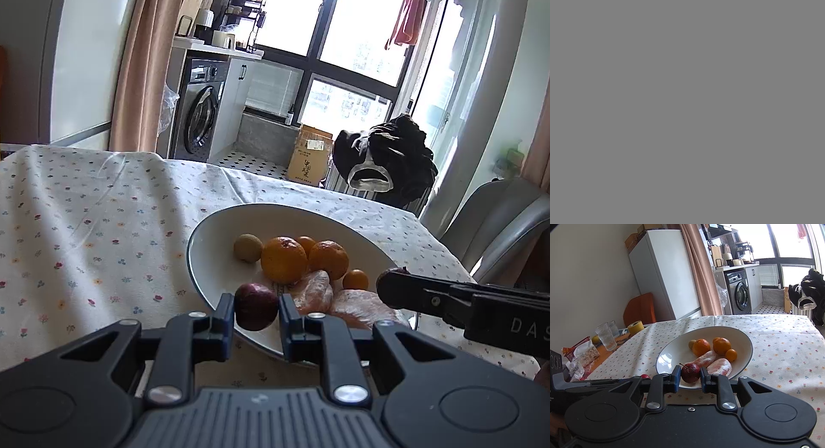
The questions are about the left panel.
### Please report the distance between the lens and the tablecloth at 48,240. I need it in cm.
I'd estimate 22.8 centimeters.

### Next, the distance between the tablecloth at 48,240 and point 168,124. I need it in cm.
roughly 137.3 centimeters

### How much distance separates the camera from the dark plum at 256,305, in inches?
Roughly 5.0 inches.

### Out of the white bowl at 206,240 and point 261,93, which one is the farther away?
Point 261,93 lies farther out.

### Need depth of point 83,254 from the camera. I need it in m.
0.245 meters, roughly.

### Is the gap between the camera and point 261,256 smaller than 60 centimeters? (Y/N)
Y

